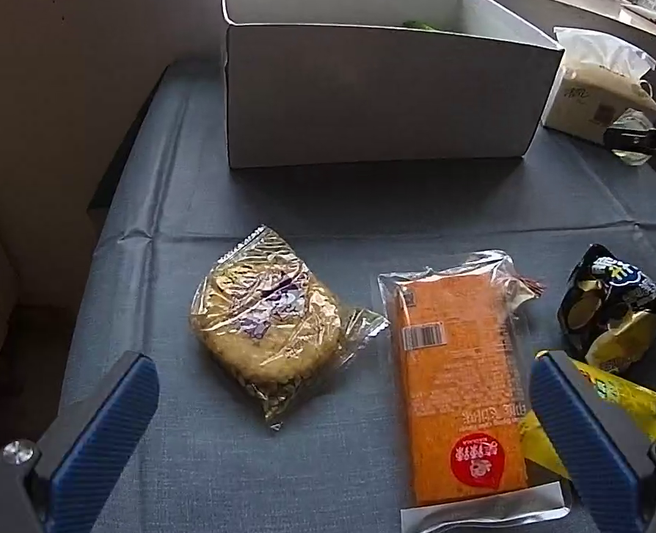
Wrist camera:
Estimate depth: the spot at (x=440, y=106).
34.8 centimetres

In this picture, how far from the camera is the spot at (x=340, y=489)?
19.9 centimetres

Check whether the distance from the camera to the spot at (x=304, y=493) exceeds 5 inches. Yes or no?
yes

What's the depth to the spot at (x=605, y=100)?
41.6 centimetres

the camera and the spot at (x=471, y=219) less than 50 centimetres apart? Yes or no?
yes

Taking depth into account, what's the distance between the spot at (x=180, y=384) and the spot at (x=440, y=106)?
28.6 centimetres

